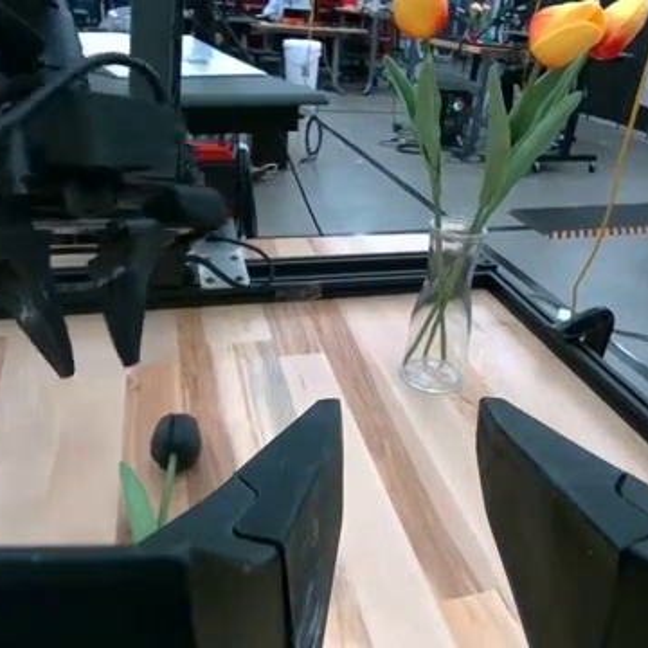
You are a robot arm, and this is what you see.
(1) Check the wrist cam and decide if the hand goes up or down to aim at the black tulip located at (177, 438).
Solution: Down.
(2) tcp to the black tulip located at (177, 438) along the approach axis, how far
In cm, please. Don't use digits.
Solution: Twenty-five centimetres.
